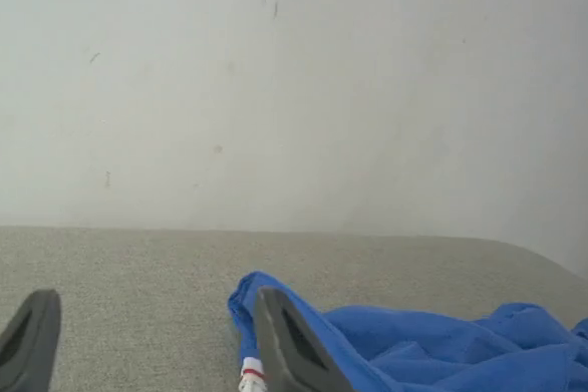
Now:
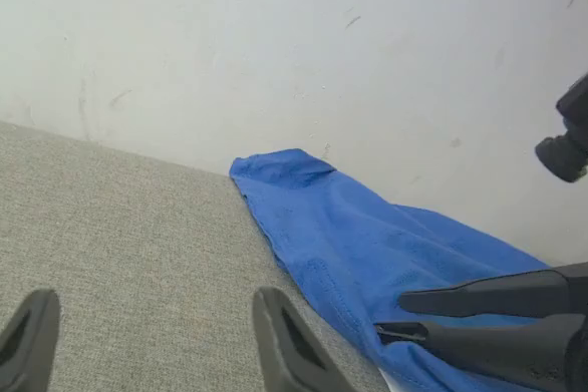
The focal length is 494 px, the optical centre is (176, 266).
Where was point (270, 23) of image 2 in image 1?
[15, 71]
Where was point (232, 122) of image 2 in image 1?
[8, 169]
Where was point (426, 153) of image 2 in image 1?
[197, 163]
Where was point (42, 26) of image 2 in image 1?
out of view
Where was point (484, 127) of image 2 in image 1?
[238, 131]
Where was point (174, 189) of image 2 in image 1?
out of view
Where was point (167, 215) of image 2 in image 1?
out of view
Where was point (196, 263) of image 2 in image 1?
out of view
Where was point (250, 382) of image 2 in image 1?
out of view
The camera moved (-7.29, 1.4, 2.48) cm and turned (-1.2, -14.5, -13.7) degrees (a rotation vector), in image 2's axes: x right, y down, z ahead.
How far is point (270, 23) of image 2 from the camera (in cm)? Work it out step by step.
In image 1: (15, 71)
Lens distortion: small
With the camera's turn undone = (15, 71) rotated by (1.2, 14.5, 13.7) degrees = (193, 49)
Shift in x = 193 - 270 = -77 px
Pixels from centre = 193 - 176 = 17 px
Depth = (focal length × move right - pixels from centre × move ahead) / shift = (494 × (-7.29) - 17 × 2.48) / (-77) = (-3601.26 - 42.16) / (-77) = -3643.42 / (-77) = 47.3 cm
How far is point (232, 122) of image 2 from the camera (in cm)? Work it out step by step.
In image 1: (8, 169)
Lens distortion: small
With the camera's turn undone = (8, 169) rotated by (1.2, 14.5, 13.7) degrees = (165, 142)
Shift in x = 165 - 232 = -67 px
Pixels from centre = 165 - 176 = -11 px
Depth = (focal length × move right - pixels from centre × move ahead) / shift = (494 × (-7.29) - (-11) × 2.48) / (-67) = (-3601.26 - (-27.28)) / (-67) = -3573.98 / (-67) = 53.3 cm
